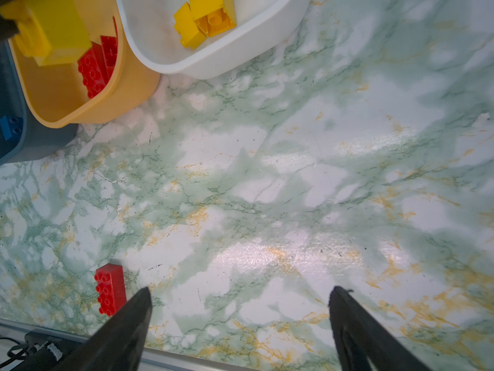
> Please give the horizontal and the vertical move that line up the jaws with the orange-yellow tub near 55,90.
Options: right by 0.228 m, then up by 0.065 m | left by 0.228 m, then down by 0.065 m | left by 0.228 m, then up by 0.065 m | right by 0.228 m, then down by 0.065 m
left by 0.228 m, then up by 0.065 m
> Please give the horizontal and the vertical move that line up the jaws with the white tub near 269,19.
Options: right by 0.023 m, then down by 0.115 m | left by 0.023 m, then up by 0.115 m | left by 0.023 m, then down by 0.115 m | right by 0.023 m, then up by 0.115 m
right by 0.023 m, then up by 0.115 m
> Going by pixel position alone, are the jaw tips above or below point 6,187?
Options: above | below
below
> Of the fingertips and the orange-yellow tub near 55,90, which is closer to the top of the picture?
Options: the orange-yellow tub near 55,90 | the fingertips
the orange-yellow tub near 55,90
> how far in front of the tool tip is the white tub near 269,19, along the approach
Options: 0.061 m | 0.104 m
0.104 m
